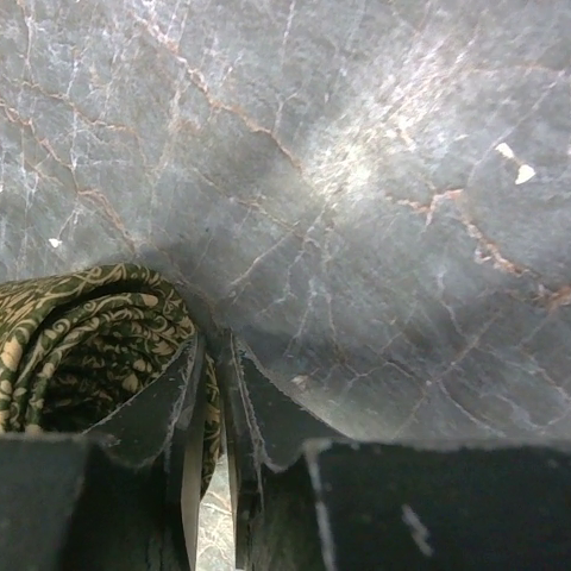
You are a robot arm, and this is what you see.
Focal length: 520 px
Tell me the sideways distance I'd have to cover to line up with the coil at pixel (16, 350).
Left 46 millimetres.

